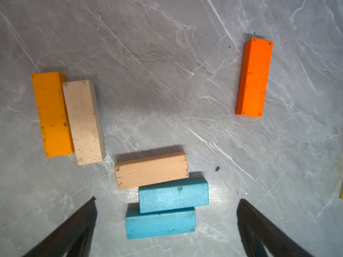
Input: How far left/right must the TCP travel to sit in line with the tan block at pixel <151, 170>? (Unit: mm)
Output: 21 millimetres left.
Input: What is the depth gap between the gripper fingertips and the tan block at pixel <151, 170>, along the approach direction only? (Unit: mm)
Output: 74 millimetres along the approach axis.
